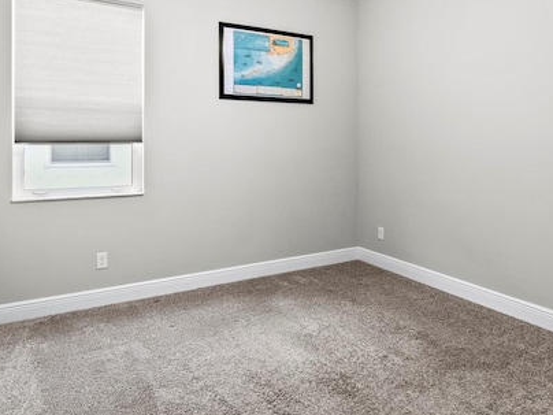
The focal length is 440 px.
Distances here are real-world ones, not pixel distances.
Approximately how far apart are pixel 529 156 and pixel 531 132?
0.16 metres

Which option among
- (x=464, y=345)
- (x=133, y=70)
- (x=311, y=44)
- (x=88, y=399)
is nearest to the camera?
(x=88, y=399)

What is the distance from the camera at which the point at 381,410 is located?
6.55 ft

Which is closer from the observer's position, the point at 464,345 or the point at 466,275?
the point at 464,345

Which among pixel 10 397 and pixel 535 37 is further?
pixel 535 37

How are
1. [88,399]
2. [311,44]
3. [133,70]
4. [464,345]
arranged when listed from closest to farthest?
1. [88,399]
2. [464,345]
3. [133,70]
4. [311,44]

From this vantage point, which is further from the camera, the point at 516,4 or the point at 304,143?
the point at 304,143

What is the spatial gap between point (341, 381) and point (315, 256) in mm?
2136

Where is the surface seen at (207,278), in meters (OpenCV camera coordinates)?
(-0.59, 0.60, 3.80)

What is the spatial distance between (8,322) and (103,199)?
1.03m

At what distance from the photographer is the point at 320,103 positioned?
424 centimetres

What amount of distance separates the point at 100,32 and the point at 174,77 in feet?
2.01

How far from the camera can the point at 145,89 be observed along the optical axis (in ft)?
11.2

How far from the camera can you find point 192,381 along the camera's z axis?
2.30 m

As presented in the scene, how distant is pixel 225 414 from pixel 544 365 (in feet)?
5.66

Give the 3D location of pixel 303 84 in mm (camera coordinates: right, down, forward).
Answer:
(257, -1174, 4127)

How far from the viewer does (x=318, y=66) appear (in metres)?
4.18

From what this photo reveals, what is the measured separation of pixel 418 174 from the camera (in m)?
3.81

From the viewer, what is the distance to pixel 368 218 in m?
4.43

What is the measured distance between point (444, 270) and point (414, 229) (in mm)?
452

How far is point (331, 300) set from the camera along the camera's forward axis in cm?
345

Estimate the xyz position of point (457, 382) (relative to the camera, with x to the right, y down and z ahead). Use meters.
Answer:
(0.91, 0.87, 2.21)

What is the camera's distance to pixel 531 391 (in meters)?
2.13
